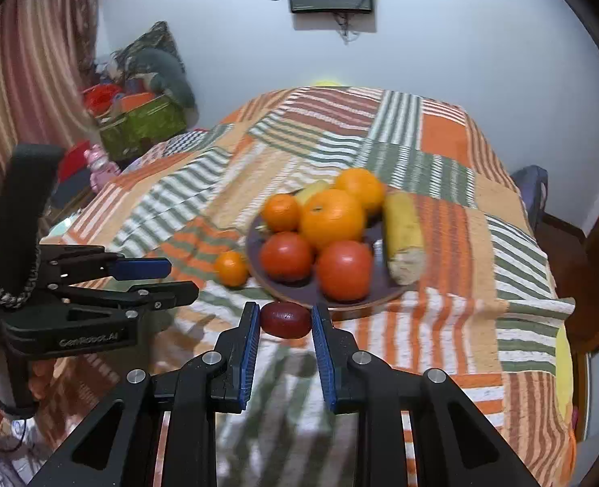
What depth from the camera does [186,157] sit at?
0.447 meters

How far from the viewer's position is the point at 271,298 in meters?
0.220

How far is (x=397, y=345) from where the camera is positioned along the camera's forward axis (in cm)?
18.1

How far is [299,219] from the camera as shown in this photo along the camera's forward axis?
233 millimetres

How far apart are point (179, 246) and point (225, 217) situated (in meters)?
0.070

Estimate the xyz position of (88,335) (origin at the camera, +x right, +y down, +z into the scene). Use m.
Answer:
(-0.098, 0.043, 0.079)

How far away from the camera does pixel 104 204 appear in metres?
0.322

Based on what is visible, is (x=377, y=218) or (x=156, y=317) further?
(x=377, y=218)

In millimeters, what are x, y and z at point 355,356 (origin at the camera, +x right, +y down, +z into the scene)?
(20, 38, 77)

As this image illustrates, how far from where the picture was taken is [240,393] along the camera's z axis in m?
0.063

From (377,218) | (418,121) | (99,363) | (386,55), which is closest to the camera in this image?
(99,363)

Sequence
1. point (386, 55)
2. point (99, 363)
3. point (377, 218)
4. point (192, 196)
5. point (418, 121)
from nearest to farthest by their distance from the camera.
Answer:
point (99, 363) < point (377, 218) < point (192, 196) < point (418, 121) < point (386, 55)

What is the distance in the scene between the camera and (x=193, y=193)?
1.234ft

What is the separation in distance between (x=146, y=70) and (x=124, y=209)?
1.391 meters

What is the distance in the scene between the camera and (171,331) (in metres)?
0.192

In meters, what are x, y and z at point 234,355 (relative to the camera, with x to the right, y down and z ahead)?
(-0.022, 0.039, 0.079)

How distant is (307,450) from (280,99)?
597 mm

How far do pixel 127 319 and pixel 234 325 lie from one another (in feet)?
0.360

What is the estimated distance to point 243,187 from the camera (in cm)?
34.8

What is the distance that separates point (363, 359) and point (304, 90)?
61.5 cm

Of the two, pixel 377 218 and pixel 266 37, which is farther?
pixel 266 37

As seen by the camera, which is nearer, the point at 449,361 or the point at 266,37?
the point at 449,361

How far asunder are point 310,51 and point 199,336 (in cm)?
133.9
